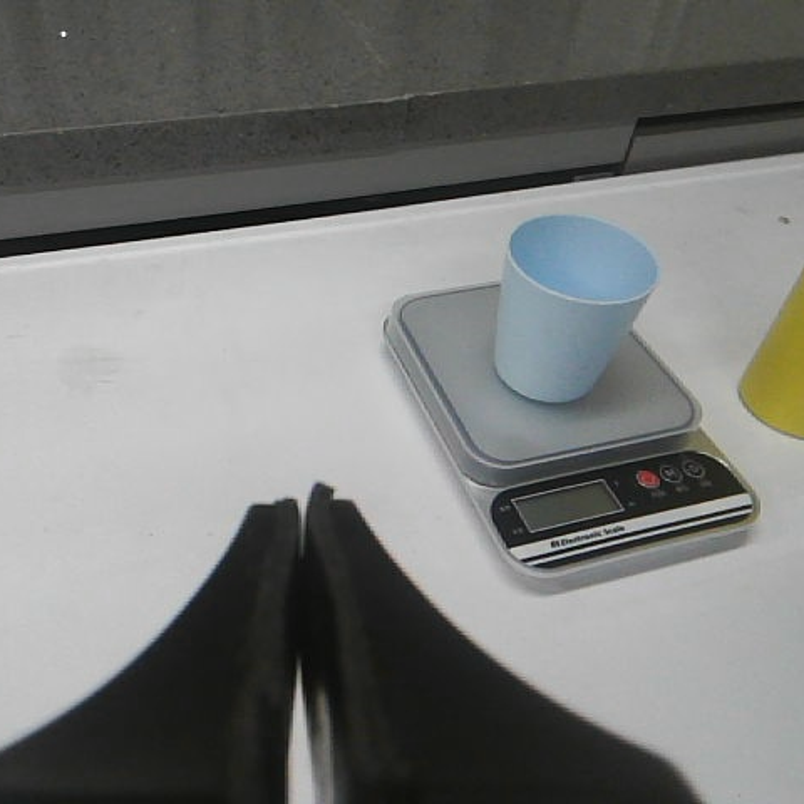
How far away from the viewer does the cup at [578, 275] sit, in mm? Approx. 459 mm.
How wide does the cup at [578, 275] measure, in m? Approx. 0.068 m.
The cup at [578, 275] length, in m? Approx. 0.100 m.
